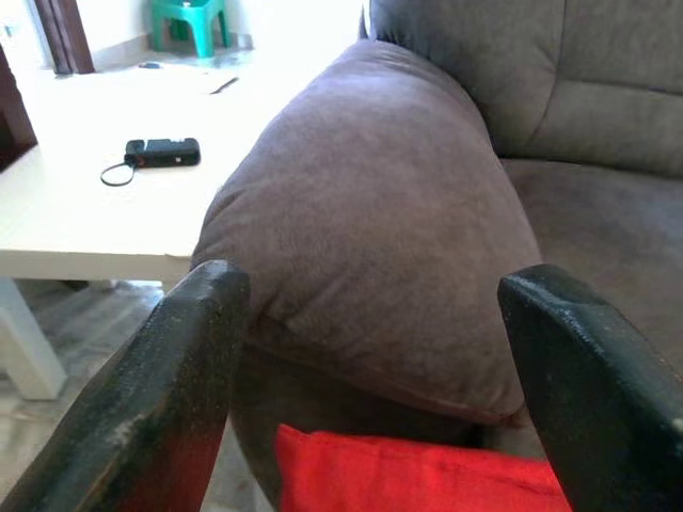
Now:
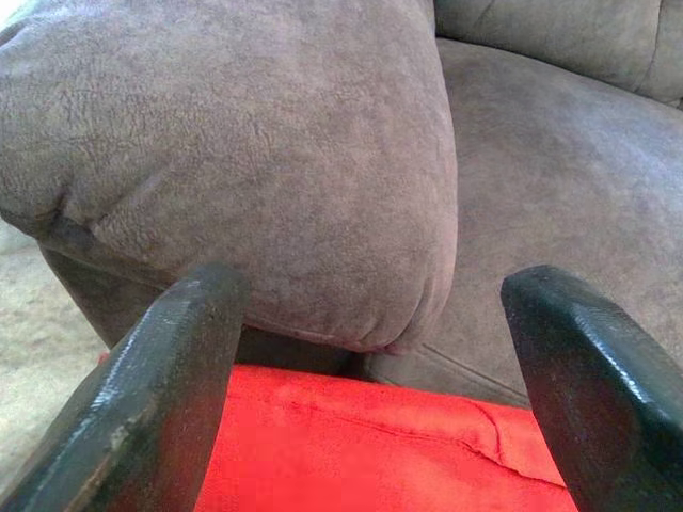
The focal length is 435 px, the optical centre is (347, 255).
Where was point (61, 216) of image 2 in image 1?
[265, 314]
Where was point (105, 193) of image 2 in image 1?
[302, 295]
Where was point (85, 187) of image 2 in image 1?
[290, 291]
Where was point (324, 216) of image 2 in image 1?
[457, 301]
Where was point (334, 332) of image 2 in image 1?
[467, 401]
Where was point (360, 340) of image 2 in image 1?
[488, 409]
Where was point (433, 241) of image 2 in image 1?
hidden
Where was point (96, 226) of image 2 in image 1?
[291, 320]
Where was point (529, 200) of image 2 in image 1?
[611, 285]
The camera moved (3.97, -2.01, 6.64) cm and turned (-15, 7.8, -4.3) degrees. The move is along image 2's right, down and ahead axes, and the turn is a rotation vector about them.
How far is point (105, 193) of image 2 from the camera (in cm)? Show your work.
Match in image 1: (302, 295)
Lens distortion: small
Without the rotation = (302, 295) rotated by (15, -7.8, 4.3) degrees = (241, 174)
Disparity in x = 241 - 105 = 136 px
Pixels from centre = 241 - 347 = -106 px
Depth = (focal length * move right - pixels from centre * move ahead) / disparity = (435 * 3.97 - (-106) * 6.64) / 136 = (1726.95 - (-703.84)) / 136 = 2430.79 / 136 = 17.9 cm
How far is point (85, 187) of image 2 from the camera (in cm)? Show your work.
Match in image 1: (290, 291)
Lens distortion: small
Without the rotation = (290, 291) rotated by (15, -7.8, 4.3) degrees = (228, 169)
Disparity in x = 228 - 85 = 143 px
Pixels from centre = 228 - 347 = -119 px
Depth = (focal length * move right - pixels from centre * move ahead) / disparity = (435 * 3.97 - (-119) * 6.64) / 143 = (1726.95 - (-790.16)) / 143 = 2517.11 / 143 = 17.6 cm
